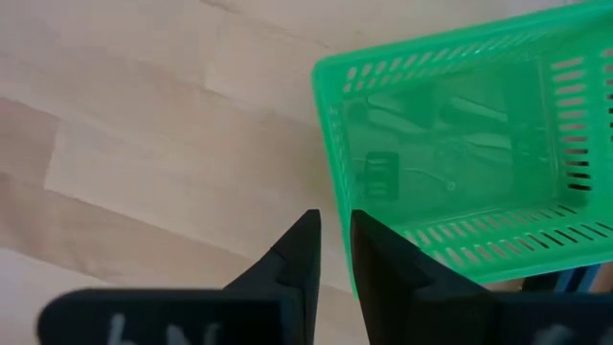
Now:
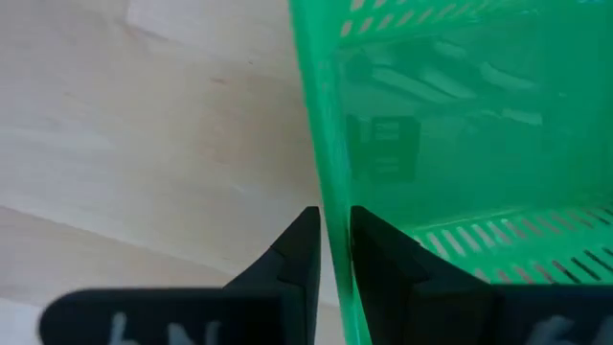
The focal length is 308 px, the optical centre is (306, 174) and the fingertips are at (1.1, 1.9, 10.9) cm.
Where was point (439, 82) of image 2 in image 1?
[419, 119]
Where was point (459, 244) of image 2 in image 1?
[440, 236]
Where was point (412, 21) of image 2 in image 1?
[392, 80]
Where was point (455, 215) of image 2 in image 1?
[435, 216]
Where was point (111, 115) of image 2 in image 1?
[186, 147]
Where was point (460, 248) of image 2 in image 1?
[440, 238]
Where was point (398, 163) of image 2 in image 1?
[385, 185]
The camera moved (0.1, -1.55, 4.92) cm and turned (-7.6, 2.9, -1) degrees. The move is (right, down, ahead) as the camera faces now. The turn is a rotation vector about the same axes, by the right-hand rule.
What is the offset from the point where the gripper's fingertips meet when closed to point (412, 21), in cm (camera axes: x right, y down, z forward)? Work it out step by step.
Match in image 1: (392, 80)
Lens distortion: small
Corrected for the turn = (392, 80) rotated by (7.6, -2.9, 1) degrees = (381, 36)
Parallax in x = 381 - 412 = -31 px
Pixels from centre = 381 - 306 = 75 px
Depth = (focal length · move right - pixels from centre · move ahead) / parallax = (308 · 0.1 - 75 · 4.92) / (-31) = (30.8 - 369) / (-31) = -338.2 / (-31) = 10.9 cm
Right of the camera = (x - centre x) · depth / focal length = (412 - 306) · 10.9 / 308 = 3.8 cm
Down from the camera = (y - centre y) · depth / focal length = (21 - 174) · 10.9 / 308 = -5.4 cm
Offset = (right, down, depth) - fingertips = (3.8, -5.4, 10.9) - (1.1, 1.9, 10.9) = (2.7, -7.3, 0.0) cm
Between the fingers? no
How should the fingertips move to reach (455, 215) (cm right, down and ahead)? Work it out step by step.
Match in image 1: (435, 216)
Lens distortion: small
Corrected for the turn = (435, 216) rotated by (7.6, -2.9, 1) degrees = (416, 177)
Parallax in x = 416 - 455 = -39 px
Pixels from centre = 416 - 306 = 110 px
Depth = (focal length · move right - pixels from centre · move ahead) / parallax = (308 · 0.1 - 110 · 4.92) / (-39) = (30.8 - 541.2) / (-39) = -510.4 / (-39) = 13.1 cm
Right of the camera = (x - centre x) · depth / focal length = (455 - 306) · 13.1 / 308 = 6.3 cm
Down from the camera = (y - centre y) · depth / focal length = (215 - 174) · 13.1 / 308 = 1.7 cm
Offset = (right, down, depth) - fingertips = (6.3, 1.7, 13.1) - (1.1, 1.9, 10.9) = (5.2, -0.2, 2.2) cm
Between the fingers? no
